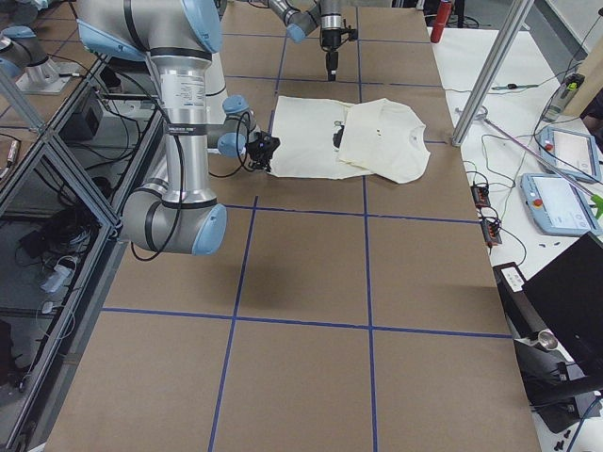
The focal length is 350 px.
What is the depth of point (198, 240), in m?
0.730
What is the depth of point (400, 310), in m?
1.039
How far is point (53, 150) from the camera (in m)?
1.596
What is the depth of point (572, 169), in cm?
145.7
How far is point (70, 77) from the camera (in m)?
1.739
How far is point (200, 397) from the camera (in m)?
0.905
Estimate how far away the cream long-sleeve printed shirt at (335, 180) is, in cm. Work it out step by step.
Actual span: about 51.2 cm
Endpoints: (268, 175), (402, 184)
Apparent span = sqrt((402 - 268)^2 + (184 - 175)^2) = 134 px
Depth = focal length * actual span / apparent span = 350 * 51.2 / 134 = 133.7 cm
